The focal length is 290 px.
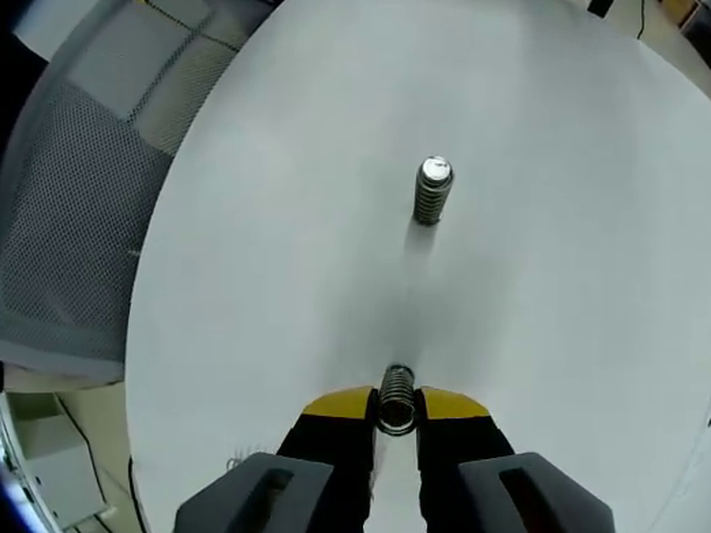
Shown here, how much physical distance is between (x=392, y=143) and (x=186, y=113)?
0.735 feet

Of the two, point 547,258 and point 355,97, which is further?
point 355,97

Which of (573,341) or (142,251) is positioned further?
(142,251)

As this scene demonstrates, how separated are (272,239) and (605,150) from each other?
0.252 metres

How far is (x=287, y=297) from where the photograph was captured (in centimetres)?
16.8

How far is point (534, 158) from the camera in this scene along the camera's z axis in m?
0.155

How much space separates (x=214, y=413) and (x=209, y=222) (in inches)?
5.24

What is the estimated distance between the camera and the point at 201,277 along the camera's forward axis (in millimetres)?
181

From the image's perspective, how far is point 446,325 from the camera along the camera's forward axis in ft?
0.494

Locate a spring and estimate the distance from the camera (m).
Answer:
[397,397], 0.104 m

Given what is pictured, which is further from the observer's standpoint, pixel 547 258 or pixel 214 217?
pixel 214 217

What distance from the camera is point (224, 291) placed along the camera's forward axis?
0.176 meters

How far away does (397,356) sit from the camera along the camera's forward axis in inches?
6.00

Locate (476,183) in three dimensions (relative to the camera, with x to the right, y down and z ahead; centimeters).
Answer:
(7.3, -5.1, 15.9)

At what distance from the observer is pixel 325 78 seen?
19.0cm

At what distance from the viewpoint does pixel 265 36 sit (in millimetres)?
216

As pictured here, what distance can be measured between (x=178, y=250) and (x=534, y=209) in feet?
0.811

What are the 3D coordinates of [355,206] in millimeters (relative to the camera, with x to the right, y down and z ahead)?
(0, -36, 169)
